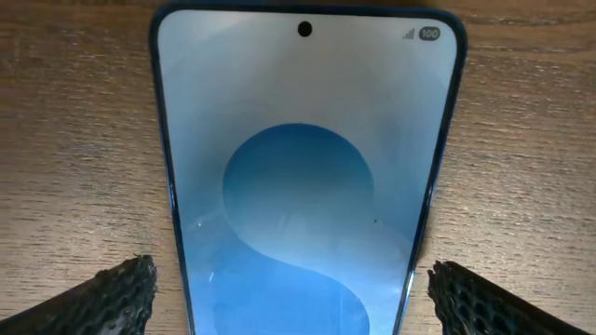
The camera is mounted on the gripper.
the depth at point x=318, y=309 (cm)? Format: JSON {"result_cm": 10.6}
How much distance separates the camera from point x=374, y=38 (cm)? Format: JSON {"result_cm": 7.3}
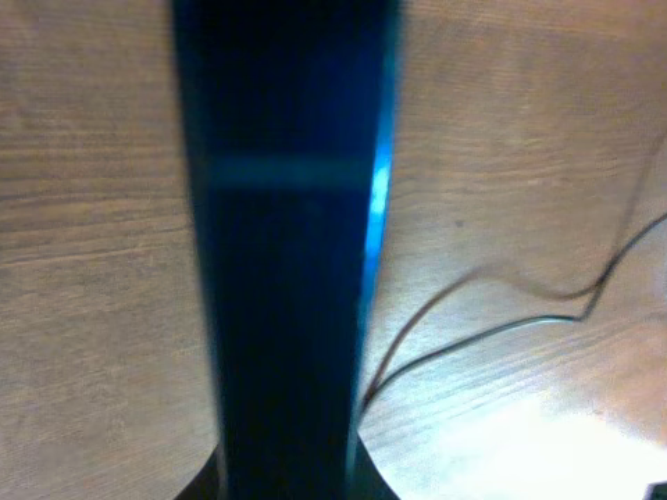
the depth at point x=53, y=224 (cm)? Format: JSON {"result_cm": 17.3}
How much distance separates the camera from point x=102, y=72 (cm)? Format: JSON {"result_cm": 17.0}
